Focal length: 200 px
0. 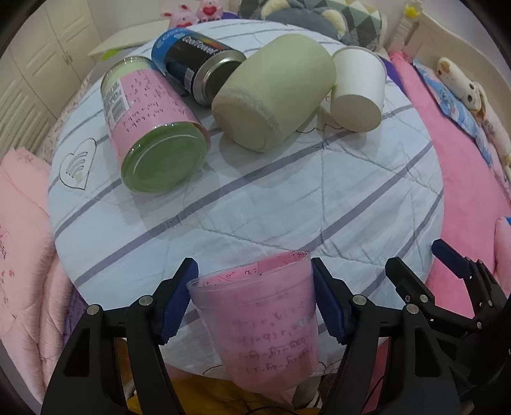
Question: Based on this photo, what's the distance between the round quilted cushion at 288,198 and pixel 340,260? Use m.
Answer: around 0.063 m

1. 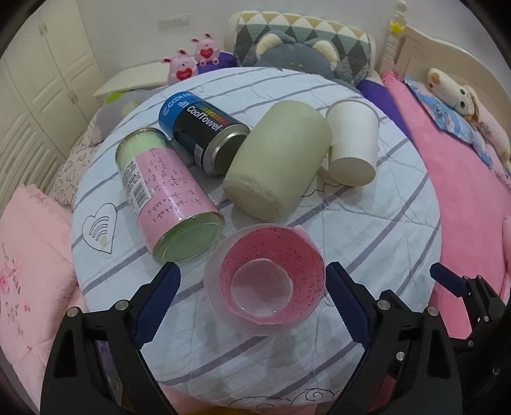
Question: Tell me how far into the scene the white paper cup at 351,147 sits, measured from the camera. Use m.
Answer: around 0.167 m

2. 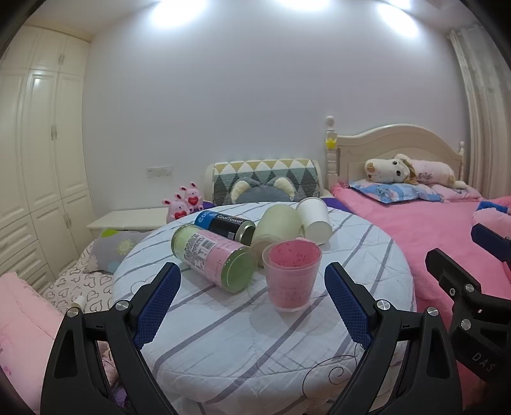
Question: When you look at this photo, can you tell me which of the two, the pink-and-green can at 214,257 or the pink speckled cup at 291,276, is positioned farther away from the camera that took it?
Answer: the pink-and-green can

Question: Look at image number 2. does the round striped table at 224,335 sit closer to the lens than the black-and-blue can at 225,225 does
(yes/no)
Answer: yes

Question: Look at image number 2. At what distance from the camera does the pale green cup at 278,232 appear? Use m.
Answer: around 0.288 m

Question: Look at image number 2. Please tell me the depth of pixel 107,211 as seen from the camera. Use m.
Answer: around 1.567 m

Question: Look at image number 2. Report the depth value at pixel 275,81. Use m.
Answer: around 1.139 m

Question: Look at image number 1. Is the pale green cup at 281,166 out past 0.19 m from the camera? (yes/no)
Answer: no

